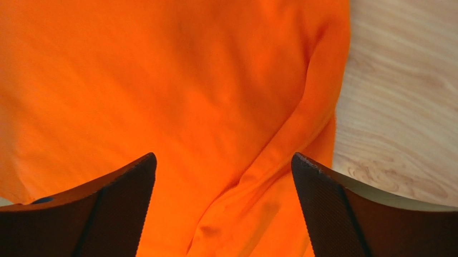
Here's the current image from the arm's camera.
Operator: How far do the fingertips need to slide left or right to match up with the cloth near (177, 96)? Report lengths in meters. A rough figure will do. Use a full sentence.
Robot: The side-to-side move that centers the gripper on the cloth near (177, 96) is 0.05 meters to the left.
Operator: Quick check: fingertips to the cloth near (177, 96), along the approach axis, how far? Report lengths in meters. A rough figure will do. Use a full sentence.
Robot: Only counting the approach direction, the cloth near (177, 96) is forward of the fingertip plane by 0.09 meters.
